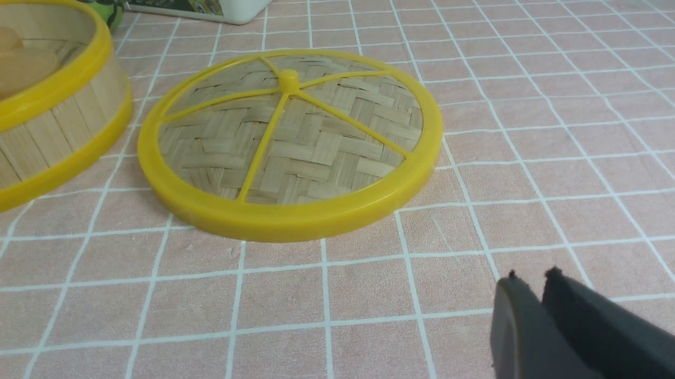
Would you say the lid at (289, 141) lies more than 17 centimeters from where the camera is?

Yes

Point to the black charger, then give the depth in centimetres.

I can't see the black charger here.

